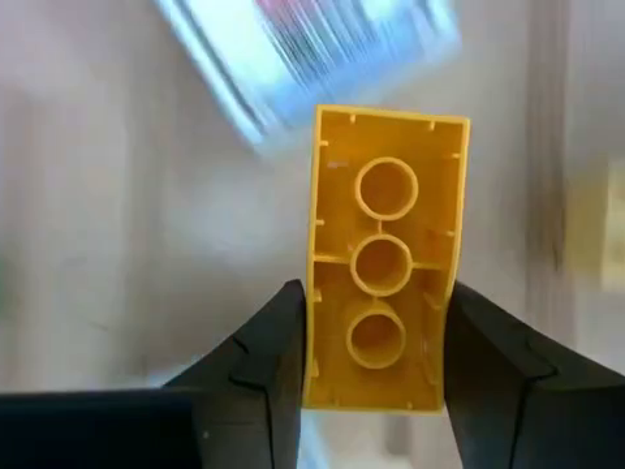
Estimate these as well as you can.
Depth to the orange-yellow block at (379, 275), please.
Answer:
Looks like 90 millimeters.
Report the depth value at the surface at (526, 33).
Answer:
About 127 millimeters.
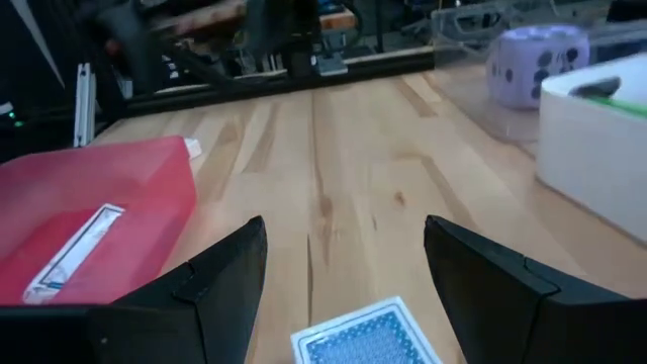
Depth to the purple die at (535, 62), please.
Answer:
Looks like 362 millimeters.
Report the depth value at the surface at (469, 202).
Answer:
About 278 millimeters.
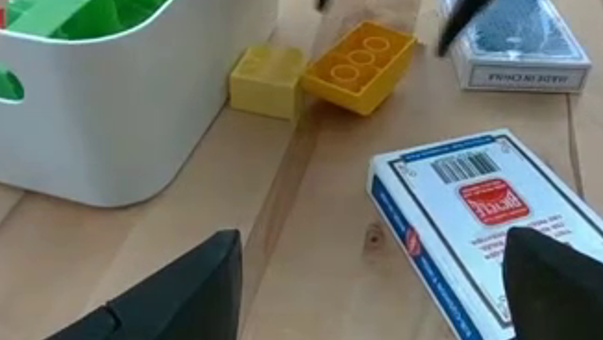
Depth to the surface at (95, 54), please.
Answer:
Looks like 190 millimeters.
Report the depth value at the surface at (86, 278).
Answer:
About 220 millimeters.
